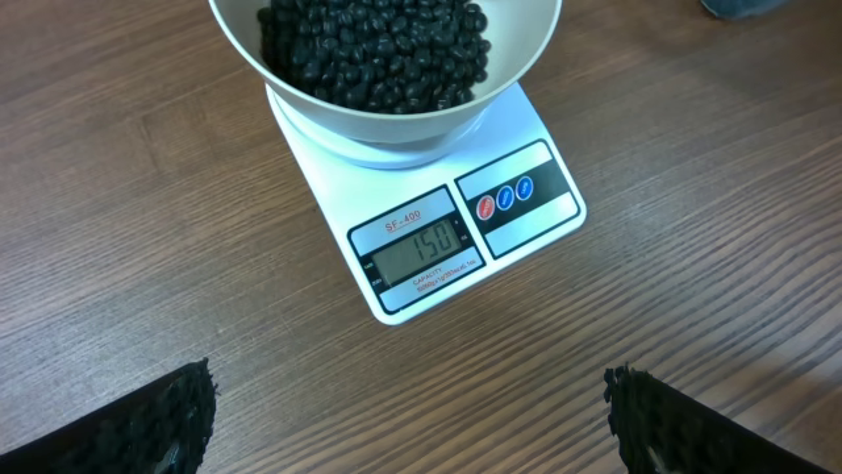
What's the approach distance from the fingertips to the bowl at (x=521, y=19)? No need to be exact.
19 centimeters
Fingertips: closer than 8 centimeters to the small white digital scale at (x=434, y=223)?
no
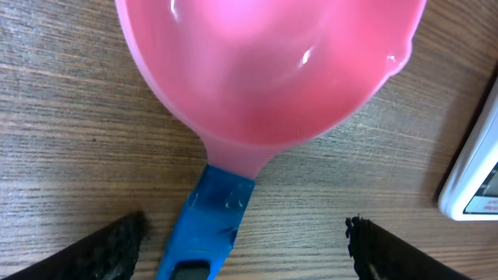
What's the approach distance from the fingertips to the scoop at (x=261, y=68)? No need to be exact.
2 centimeters
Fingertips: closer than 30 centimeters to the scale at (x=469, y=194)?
yes
